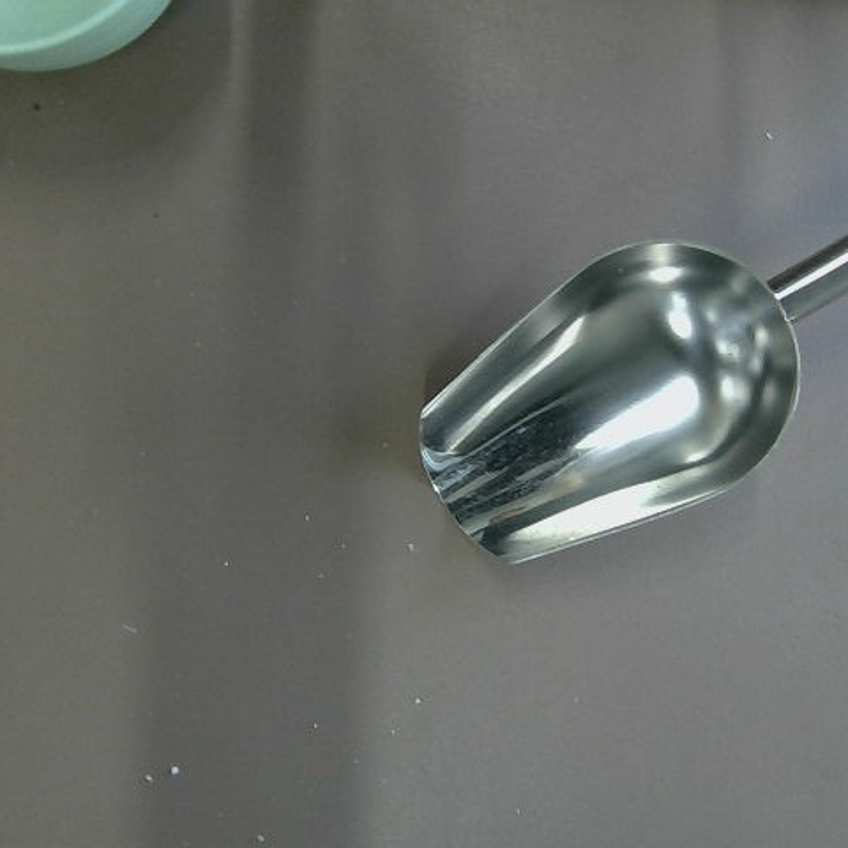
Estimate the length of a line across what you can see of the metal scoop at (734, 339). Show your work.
Actual size ~ 7.8 cm
Edges: (662, 242), (790, 413)
Apparent size = sqrt((790 - 662)**2 + (413 - 242)**2) = 214 px
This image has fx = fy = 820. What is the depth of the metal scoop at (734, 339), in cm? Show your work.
Depth = focal length * actual size / apparent size = 820 * 7.8 / 214 = 29.9 cm
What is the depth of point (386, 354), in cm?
33.5
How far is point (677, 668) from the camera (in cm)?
33.8
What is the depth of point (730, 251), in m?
0.34
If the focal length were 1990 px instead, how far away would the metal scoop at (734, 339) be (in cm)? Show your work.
Depth = focal length * actual size / apparent size = 1990 * 7.8 / 214 = 72.5 cm
